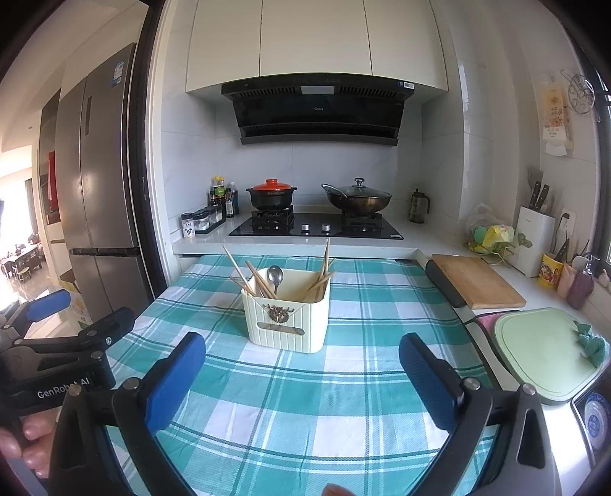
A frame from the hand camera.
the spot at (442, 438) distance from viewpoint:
9 inches
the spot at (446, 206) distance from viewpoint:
37 inches
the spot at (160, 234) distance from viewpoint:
33 inches
